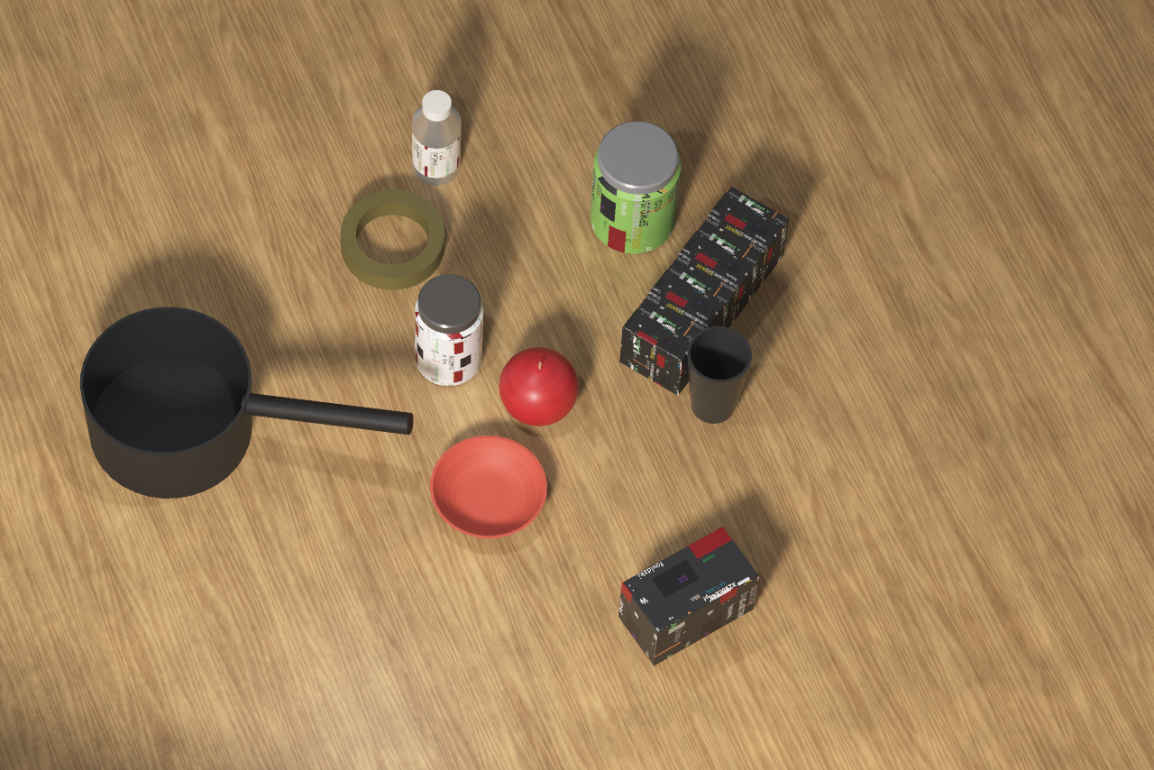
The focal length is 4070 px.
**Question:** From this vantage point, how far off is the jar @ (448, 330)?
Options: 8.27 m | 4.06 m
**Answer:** 4.06 m

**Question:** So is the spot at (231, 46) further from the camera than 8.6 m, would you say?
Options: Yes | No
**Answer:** No

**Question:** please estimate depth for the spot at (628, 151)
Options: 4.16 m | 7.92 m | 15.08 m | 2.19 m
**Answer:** 4.16 m

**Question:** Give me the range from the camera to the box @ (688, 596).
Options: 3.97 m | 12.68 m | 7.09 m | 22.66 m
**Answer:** 3.97 m

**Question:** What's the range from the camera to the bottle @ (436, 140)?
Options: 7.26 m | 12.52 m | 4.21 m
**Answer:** 4.21 m

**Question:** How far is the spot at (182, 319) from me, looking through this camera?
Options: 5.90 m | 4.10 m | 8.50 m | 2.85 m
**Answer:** 4.10 m

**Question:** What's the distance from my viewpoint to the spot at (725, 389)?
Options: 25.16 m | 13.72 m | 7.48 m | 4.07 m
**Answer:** 4.07 m

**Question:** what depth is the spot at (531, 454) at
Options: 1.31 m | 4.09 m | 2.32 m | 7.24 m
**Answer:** 4.09 m

